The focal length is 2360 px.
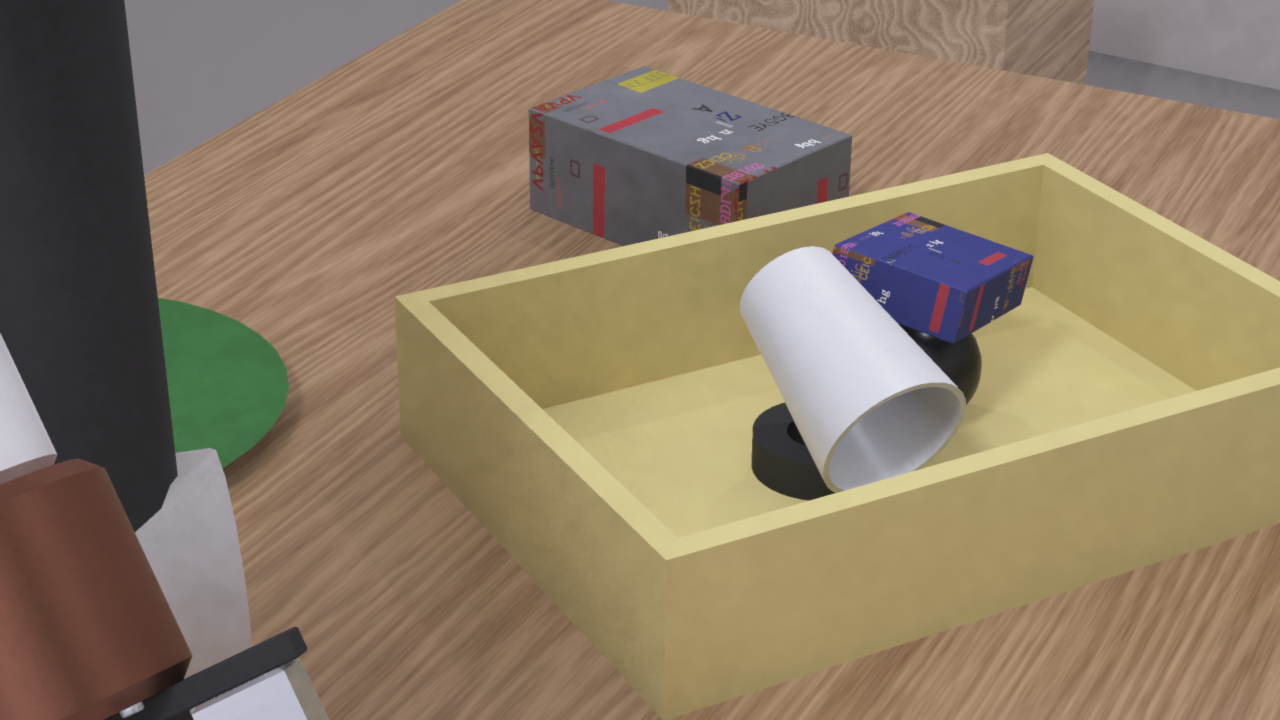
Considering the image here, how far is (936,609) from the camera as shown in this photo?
984mm

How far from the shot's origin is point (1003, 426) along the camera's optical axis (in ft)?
3.751

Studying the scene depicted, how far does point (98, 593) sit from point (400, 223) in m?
0.885

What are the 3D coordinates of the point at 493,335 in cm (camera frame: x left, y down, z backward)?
(7.0, -1.2, -112.2)

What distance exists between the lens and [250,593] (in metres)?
1.012

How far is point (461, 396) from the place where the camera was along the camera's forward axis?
3.452 ft

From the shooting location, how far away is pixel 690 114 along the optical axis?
1340 mm

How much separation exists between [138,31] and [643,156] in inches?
100.17

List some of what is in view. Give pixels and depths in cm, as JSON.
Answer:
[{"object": "cup", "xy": [848, 371], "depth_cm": 102.4}]

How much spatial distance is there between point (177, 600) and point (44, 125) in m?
0.168

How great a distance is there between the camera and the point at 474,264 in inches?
51.55

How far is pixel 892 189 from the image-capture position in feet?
3.997

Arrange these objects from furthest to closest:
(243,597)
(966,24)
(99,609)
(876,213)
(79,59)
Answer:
(966,24) → (876,213) → (243,597) → (79,59) → (99,609)

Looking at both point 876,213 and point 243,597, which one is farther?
point 876,213

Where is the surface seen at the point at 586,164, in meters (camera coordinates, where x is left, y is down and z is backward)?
(0.030, -0.110, -1.329)

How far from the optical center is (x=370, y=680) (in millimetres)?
956

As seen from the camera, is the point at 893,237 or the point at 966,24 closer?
the point at 893,237

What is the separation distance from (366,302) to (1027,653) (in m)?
0.448
